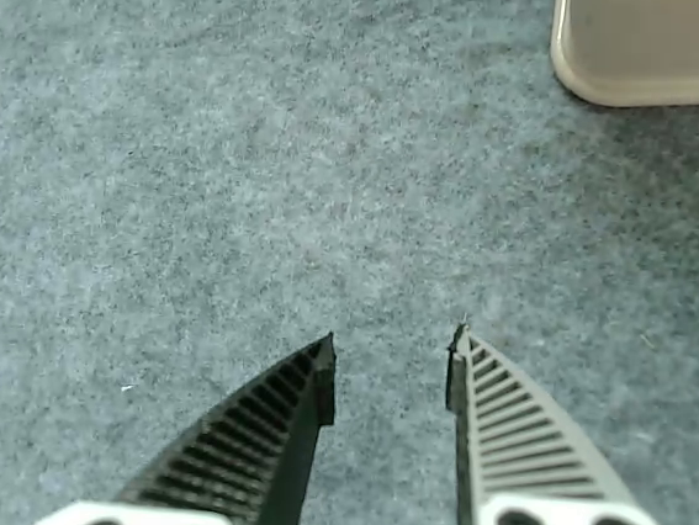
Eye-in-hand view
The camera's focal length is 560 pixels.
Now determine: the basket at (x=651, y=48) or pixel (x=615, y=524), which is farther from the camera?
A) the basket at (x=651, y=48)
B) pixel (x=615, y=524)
A

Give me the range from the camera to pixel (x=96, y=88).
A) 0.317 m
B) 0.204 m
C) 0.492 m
B

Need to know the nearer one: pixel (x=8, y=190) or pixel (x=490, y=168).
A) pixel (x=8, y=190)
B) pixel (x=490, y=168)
B

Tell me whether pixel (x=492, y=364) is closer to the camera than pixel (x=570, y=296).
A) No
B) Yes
B

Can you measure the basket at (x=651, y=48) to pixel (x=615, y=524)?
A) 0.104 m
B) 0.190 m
A

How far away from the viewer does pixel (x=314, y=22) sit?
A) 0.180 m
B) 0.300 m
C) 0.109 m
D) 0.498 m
A

